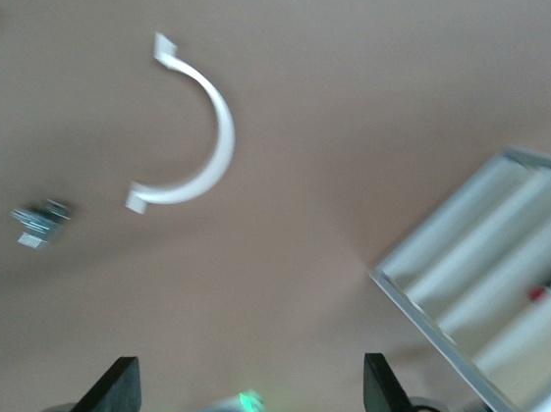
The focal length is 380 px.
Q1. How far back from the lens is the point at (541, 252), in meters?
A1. about 0.442 meters

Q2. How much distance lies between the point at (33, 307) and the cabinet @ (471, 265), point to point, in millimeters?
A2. about 580 millimeters

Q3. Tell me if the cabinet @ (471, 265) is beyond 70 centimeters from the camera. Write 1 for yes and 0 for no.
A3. 0

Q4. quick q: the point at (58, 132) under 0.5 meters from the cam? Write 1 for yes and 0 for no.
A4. 1

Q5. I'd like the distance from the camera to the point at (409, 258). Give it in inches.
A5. about 22.7 inches

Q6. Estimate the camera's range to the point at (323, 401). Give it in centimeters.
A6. about 68.8 centimeters

